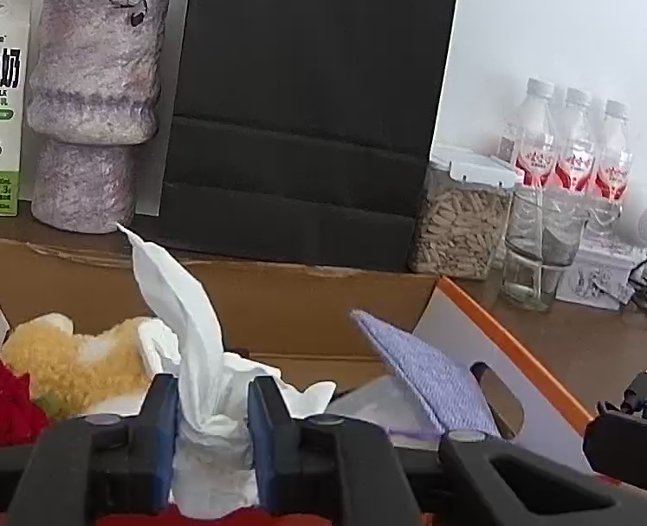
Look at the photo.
From the lens, the crumpled white tissue at pixel (191, 328) is about 0.148 m away.
The depth at the point at (230, 322) is 0.437 m.
Between the point at (478, 173) and the point at (447, 336), the object deeper in the scene is the point at (478, 173).
The black paper bag at pixel (308, 103) lies at roughly 0.602 m from the camera.
Going straight from the point at (478, 173) to the point at (352, 81) covers 0.164 m.
Seen from the camera, of the point at (589, 38) and the point at (592, 359) the further one is the point at (589, 38).
The distance between the camera and the point at (151, 427) comes out to 0.104 m.
In camera coordinates, the point at (352, 81) has a depth of 0.600 m.
